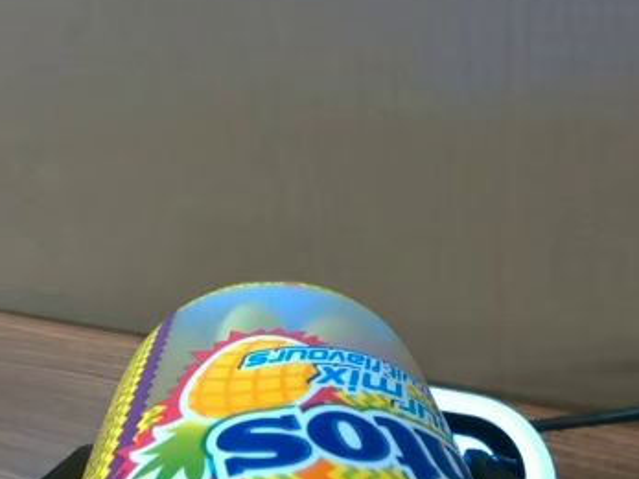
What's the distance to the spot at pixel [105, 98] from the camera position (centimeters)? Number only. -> 27.4
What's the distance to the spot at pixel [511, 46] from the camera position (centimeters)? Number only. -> 19.8
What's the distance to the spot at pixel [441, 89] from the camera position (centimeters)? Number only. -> 21.5
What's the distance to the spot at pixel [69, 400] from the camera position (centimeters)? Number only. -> 33.3
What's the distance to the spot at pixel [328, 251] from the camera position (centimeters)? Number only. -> 28.4
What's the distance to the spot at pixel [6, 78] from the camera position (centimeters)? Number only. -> 28.9
